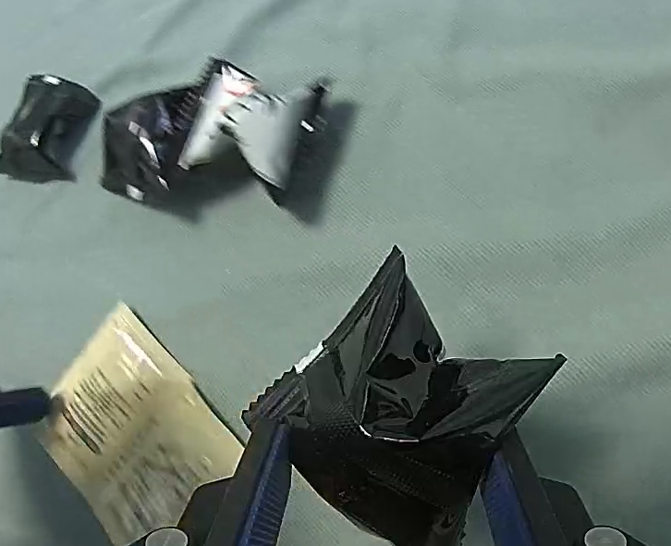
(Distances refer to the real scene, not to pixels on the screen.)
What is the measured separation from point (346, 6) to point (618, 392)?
0.201 meters

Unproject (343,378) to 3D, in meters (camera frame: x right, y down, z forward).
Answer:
(0.002, 0.022, 0.120)

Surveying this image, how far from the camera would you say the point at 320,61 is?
239mm

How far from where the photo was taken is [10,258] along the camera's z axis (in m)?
0.261

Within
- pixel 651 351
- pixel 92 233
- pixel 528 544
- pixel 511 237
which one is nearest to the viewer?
pixel 528 544

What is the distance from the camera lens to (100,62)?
0.943 ft

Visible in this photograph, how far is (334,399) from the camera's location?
0.389 ft

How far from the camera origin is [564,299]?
18.0 centimetres

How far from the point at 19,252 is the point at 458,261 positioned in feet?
0.700

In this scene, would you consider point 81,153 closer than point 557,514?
No

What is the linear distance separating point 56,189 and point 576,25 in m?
0.254

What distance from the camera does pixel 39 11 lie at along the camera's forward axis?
1.080 ft

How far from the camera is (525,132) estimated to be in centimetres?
20.2

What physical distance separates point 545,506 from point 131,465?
16.3 centimetres

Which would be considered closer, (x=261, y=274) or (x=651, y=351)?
(x=651, y=351)

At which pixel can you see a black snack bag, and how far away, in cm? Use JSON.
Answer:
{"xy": [417, 416], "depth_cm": 11.5}

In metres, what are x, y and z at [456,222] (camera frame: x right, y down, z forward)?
(0.042, -0.018, 0.199)

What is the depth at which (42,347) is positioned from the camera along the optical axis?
0.239 m
